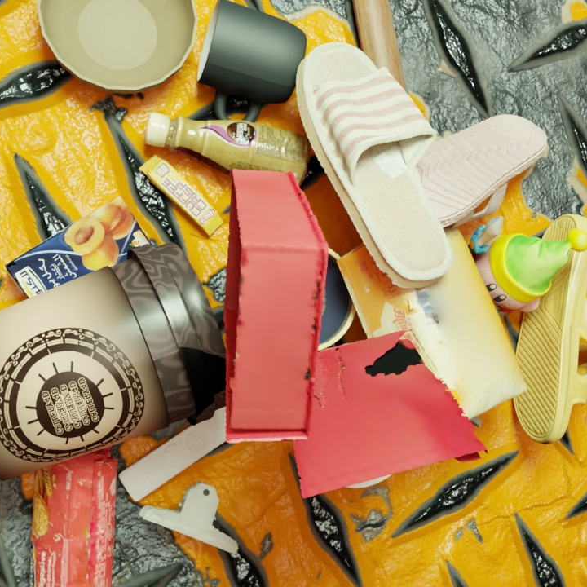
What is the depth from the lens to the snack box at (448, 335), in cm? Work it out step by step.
Edges: (446, 235), (526, 386)
Real size parallel to the image plane: about 17.4 cm
Apparent size = sqrt((526 - 446)^2 + (386 - 235)^2) = 171 px
Focal length: about 750 px
Distance from the camera = focal length * real size / apparent size = 750 * 17.4 / 171 = 76.3 cm
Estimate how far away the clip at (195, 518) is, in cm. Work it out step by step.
Edges: (141, 508), (238, 547)
Real size parallel to the image plane: about 10.5 cm
Apparent size = sqrt((238 - 141)^2 + (547 - 508)^2) = 105 px
Distance from the camera = focal length * real size / apparent size = 750 * 10.5 / 105 = 75.0 cm
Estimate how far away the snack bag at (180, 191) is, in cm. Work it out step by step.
Edges: (146, 160), (218, 228)
Real size parallel to the image plane: about 10.2 cm
Apparent size = sqrt((218 - 146)^2 + (228 - 160)^2) = 99 px
Distance from the camera = focal length * real size / apparent size = 750 * 10.2 / 99 = 77.3 cm
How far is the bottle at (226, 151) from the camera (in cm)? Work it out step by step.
Edges: (146, 130), (308, 157)
Real size parallel to the image plane: about 16.9 cm
Apparent size = sqrt((308 - 146)^2 + (157 - 130)^2) = 164 px
Distance from the camera = focal length * real size / apparent size = 750 * 16.9 / 164 = 77.3 cm
